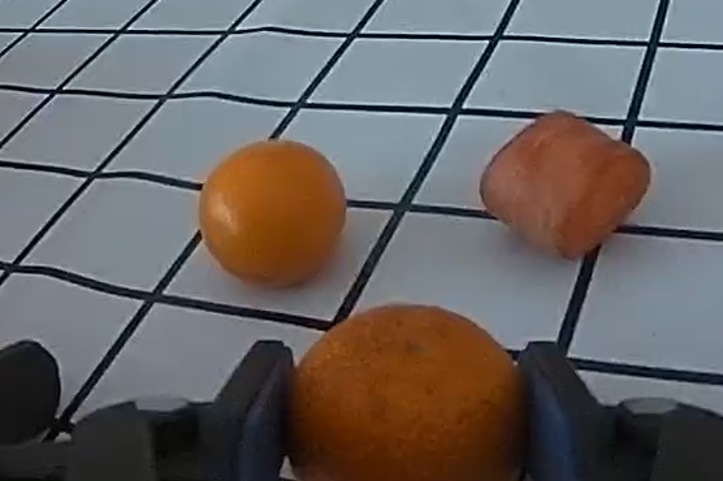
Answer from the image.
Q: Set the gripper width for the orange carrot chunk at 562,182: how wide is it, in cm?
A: 2.9
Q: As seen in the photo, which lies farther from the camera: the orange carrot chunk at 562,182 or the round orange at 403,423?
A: orange carrot chunk
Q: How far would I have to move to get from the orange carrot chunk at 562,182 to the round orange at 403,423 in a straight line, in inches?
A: 3.4
